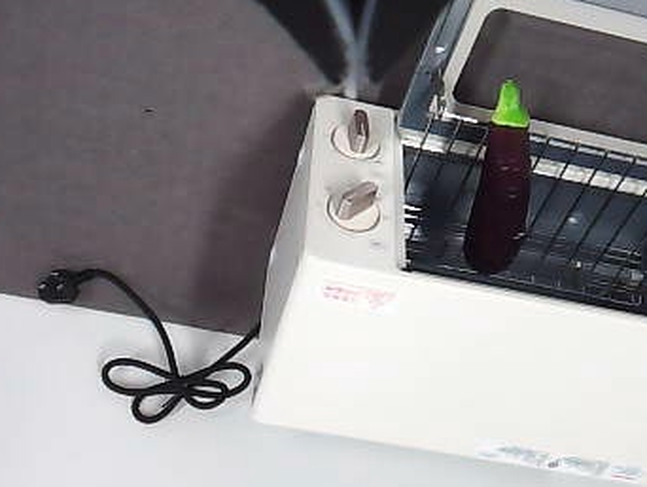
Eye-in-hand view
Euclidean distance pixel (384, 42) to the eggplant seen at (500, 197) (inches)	20.8
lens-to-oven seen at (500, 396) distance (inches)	25.8
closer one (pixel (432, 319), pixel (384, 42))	pixel (384, 42)
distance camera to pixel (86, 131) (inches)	29.9
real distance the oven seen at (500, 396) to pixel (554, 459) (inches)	4.2
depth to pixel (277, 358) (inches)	25.1
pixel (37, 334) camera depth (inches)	36.0
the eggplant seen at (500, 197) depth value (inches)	24.6
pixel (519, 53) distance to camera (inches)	26.2
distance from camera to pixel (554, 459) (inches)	28.3
